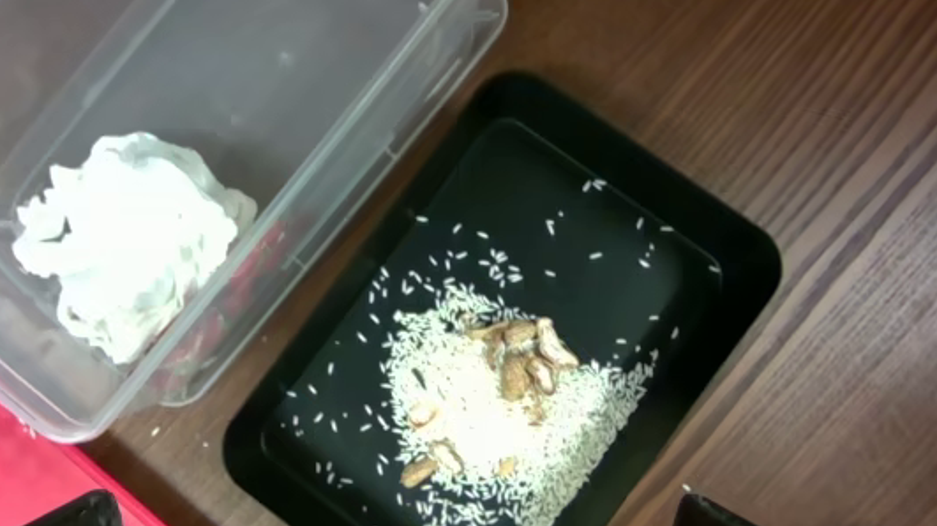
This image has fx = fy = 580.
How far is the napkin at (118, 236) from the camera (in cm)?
32.8
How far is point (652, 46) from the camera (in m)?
0.339
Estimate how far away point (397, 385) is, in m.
0.333
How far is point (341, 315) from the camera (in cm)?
33.5
